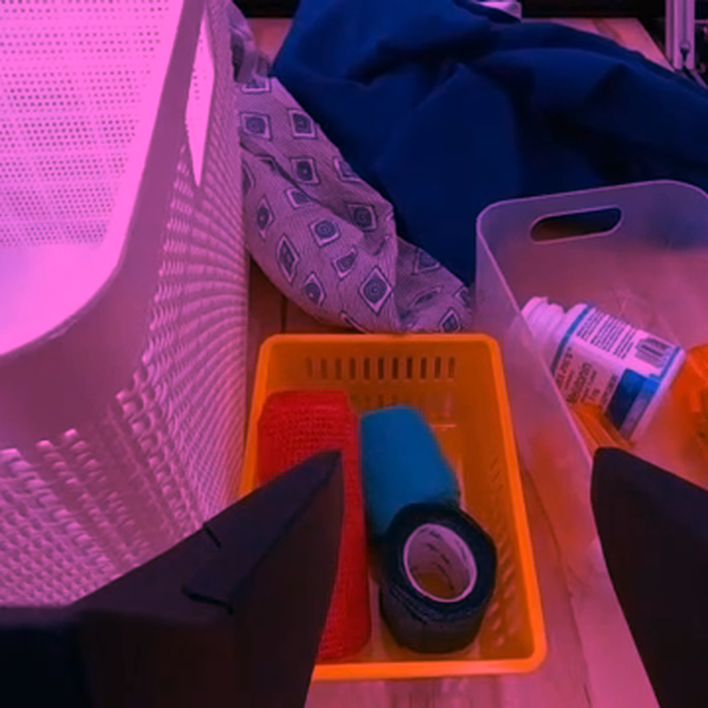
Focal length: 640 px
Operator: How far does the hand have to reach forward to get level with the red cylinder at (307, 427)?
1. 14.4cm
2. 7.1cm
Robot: 1. 14.4cm
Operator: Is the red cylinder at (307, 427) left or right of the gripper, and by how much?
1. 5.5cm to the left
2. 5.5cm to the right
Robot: 1. 5.5cm to the left
